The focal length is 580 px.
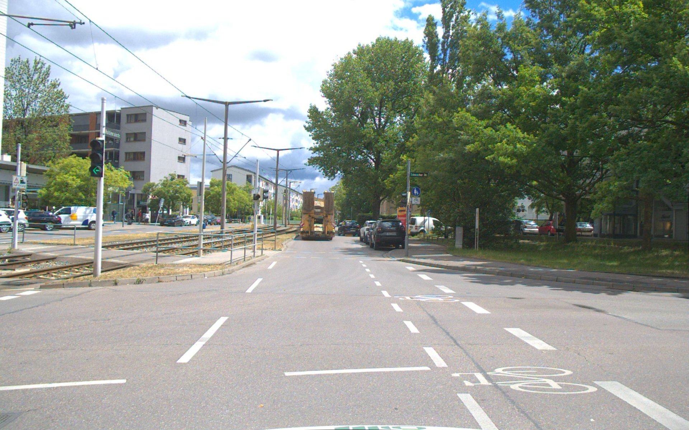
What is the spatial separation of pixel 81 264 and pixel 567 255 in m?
18.3

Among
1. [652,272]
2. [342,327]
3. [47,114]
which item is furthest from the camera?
[47,114]

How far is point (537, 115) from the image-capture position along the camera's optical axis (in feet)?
99.6

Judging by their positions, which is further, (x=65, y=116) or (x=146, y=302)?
(x=65, y=116)

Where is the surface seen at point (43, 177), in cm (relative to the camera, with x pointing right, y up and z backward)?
(-2932, 314, -5537)

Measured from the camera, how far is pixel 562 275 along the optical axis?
16871mm

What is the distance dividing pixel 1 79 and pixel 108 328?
5583cm

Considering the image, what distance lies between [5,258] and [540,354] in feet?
64.4

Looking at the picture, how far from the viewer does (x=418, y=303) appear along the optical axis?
11.2 meters

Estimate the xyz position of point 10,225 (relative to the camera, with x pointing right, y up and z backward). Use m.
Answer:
(-23.36, -0.90, -39.90)

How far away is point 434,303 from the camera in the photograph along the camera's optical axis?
11.2 m

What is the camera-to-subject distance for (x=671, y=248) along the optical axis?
25.3 m

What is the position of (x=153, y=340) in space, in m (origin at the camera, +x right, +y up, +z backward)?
(-2.48, -1.55, -7.31)

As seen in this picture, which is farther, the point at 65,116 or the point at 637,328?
the point at 65,116

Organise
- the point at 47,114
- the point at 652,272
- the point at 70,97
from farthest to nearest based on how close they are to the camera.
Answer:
1. the point at 70,97
2. the point at 47,114
3. the point at 652,272

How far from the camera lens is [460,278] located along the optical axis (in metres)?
16.4

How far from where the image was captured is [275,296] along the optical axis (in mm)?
11805

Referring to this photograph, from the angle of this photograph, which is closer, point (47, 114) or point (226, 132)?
point (226, 132)

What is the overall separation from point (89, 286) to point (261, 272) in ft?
18.1

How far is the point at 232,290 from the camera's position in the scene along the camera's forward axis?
12413mm

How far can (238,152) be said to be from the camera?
1676 inches

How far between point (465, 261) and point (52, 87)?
226ft

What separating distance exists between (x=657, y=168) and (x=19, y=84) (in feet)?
248
